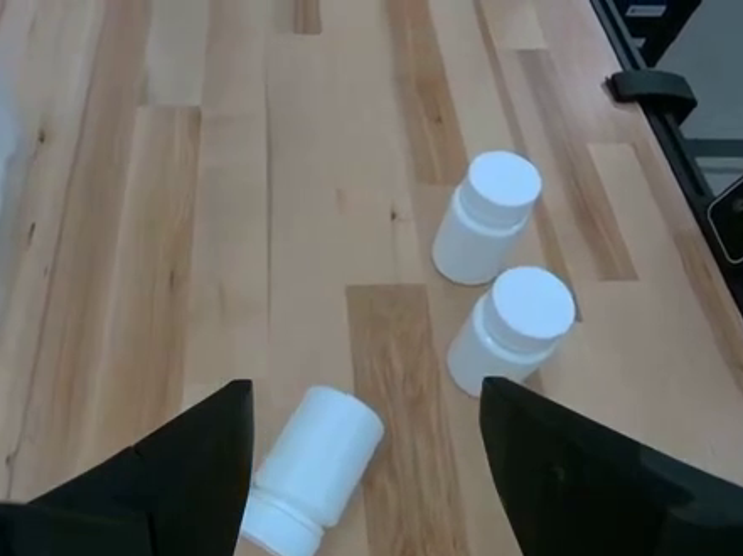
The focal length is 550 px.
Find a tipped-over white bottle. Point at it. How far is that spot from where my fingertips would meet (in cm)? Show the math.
Where the fingertips would meet: pixel (374, 404), depth ≈ 11.0 cm
Tipped-over white bottle: pixel (314, 465), depth ≈ 22.3 cm
Ahead = object depth - fingertip depth = 22.3 - 11.0 = 11.3 cm
Right of the fingertips ≈ -1.4 cm
Down from the fingertips ≈ 4.5 cm
Straight-line distance = √(ahead² + right² + down²) = √(11.3² + (-1.4)² + 4.5²) = 12.2 cm
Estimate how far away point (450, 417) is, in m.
0.28
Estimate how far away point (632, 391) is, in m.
0.29
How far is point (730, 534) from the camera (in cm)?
4.9
